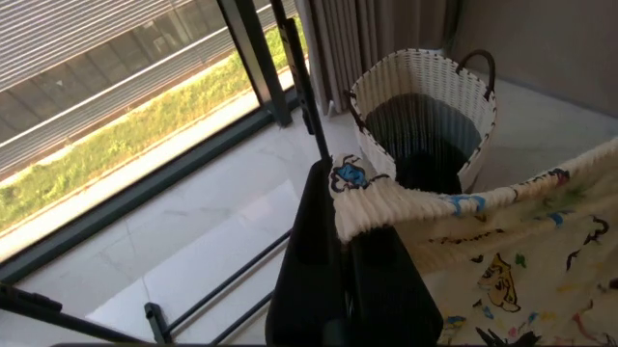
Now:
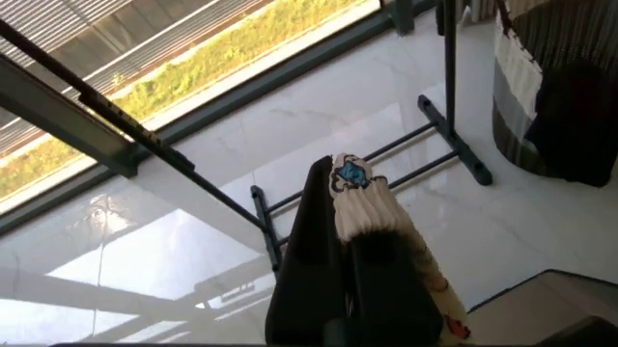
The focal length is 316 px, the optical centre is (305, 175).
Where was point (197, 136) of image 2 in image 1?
[75, 251]
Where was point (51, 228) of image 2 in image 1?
out of view
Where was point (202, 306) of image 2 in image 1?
out of view
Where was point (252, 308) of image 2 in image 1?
out of view
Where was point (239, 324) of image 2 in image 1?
out of view
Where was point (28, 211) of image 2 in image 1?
out of view
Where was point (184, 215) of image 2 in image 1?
out of view
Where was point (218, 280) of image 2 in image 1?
out of view
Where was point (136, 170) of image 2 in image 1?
out of view
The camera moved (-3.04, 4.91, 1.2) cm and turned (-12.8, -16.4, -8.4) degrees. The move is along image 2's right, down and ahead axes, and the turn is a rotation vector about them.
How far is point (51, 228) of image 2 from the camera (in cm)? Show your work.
Match in image 1: out of view, so can't triangulate
Depth by eye ~ 139.8 cm
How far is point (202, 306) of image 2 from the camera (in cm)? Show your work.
Match in image 1: out of view, so can't triangulate
Depth by eye ~ 102.1 cm
